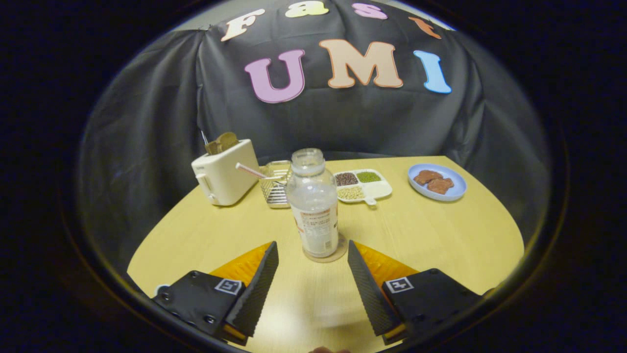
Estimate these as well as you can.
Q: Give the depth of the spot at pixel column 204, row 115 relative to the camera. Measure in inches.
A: 27.1
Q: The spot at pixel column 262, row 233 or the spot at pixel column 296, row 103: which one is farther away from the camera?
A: spot at pixel column 296, row 103
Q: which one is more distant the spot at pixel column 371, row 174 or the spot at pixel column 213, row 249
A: spot at pixel column 371, row 174
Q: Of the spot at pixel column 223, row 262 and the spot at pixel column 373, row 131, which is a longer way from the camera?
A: spot at pixel column 373, row 131
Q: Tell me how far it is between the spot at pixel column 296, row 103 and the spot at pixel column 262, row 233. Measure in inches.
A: 24.4
